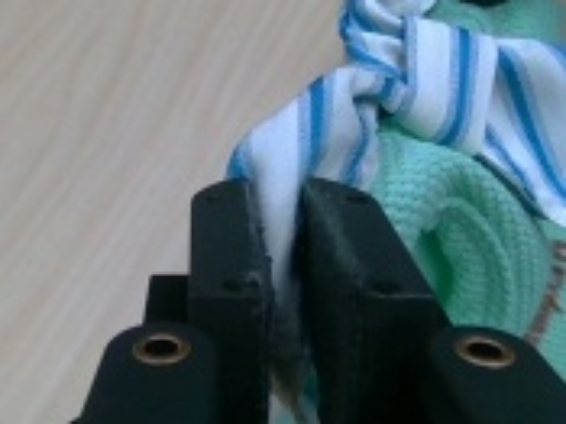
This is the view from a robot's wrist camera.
Of point (415,224) and point (305,331), nearest the camera position is point (305,331).
Between point (451,270) and point (202,140), the one closer to the camera is point (451,270).
The camera sees point (279,263) at a depth of 0.10 meters.
Point (147,241) sits 0.26 meters from the camera.
Point (192,43) is at a depth of 0.32 meters.
